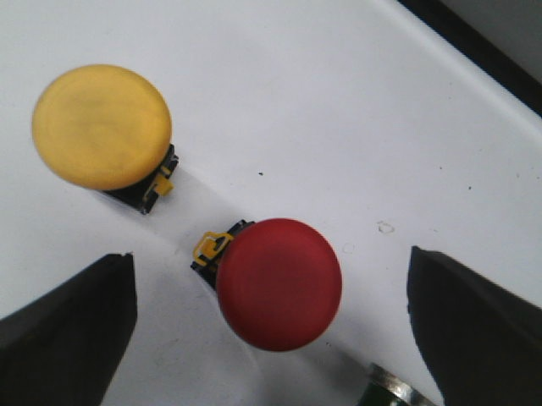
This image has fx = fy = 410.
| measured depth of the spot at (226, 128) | 20.9 centimetres. |
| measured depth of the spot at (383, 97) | 23.2 centimetres. |
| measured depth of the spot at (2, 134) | 18.5 centimetres. |
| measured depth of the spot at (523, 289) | 22.7 centimetres. |
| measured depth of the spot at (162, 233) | 19.2 centimetres. |
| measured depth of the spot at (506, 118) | 24.8 centimetres. |
